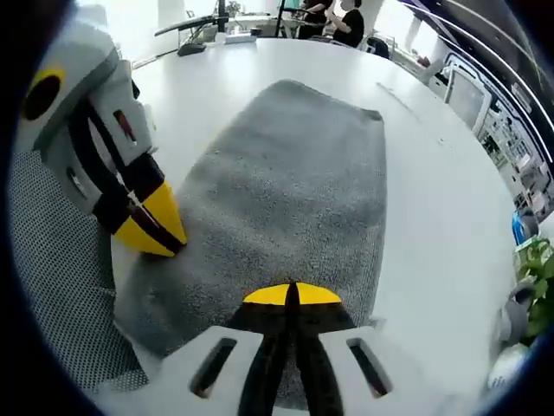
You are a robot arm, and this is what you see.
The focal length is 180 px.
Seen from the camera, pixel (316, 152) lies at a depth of 0.189 m.
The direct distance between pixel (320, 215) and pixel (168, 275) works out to 0.131 m.
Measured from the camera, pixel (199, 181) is 0.149 m away.
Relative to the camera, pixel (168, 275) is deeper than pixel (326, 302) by 0.027 m.
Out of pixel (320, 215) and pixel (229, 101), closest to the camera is pixel (320, 215).
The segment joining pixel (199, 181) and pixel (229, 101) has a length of 0.149 m.
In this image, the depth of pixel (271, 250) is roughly 0.129 m.
